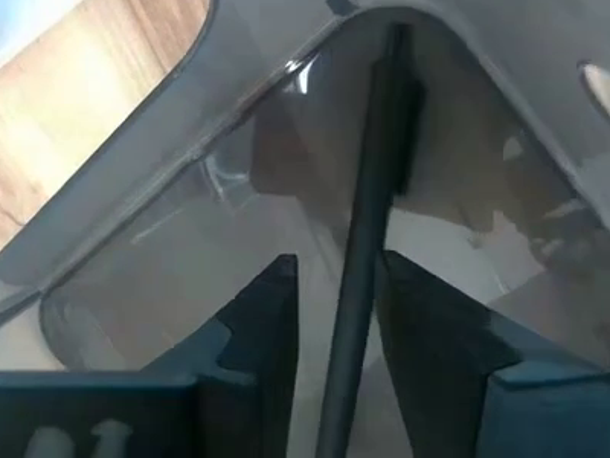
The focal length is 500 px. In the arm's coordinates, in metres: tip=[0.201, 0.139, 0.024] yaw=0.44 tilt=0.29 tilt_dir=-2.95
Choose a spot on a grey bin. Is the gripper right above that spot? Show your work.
Grey bin: at (589, 138)
Spot straight below the gripper: (357, 224)
Offset right in the image ~ 0.056 m
Offset up in the image ~ 0.027 m
Image right, in the arm's axes = (cos(yaw), sin(yaw)) = (cos(0.44), sin(0.44)) = (0.905, 0.426)
Image up, in the arm's axes = (-sin(yaw), cos(yaw)) = (-0.426, 0.905)
Move = offset right * image right + offset up * image up = 0.056 * (0.905, 0.426) + 0.027 * (-0.426, 0.905) = (0.039, 0.048) m
Goal = tip + move = (0.201, 0.139) + (0.039, 0.048) = (0.240, 0.187) m
Distance to move = sqrt(0.039**2 + 0.048**2) = 0.062 m
Lined up (within 0.02 m)? 0.062 >= 0.02, so no
